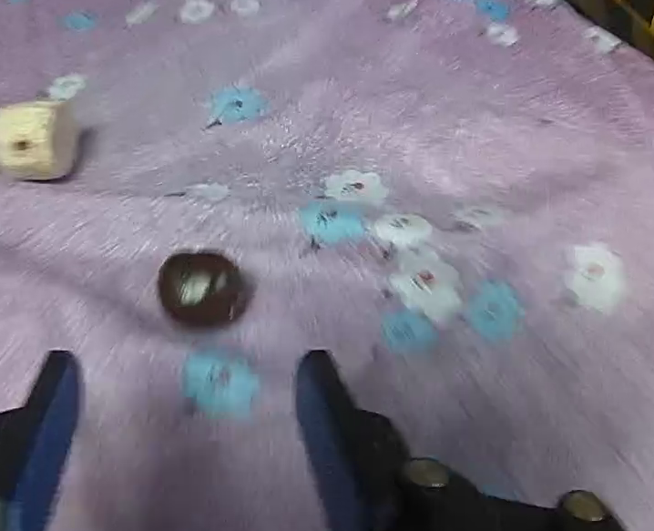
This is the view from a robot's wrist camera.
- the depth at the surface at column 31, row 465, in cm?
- Looks like 7.5 cm.
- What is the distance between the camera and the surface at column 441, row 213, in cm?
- It's about 20.1 cm away.
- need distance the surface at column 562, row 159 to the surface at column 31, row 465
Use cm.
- The distance is about 20.3 cm.
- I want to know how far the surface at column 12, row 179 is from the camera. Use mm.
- The surface at column 12, row 179 sits about 202 mm away.
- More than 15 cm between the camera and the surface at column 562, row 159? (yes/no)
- Yes
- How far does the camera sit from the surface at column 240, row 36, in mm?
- That's 279 mm.
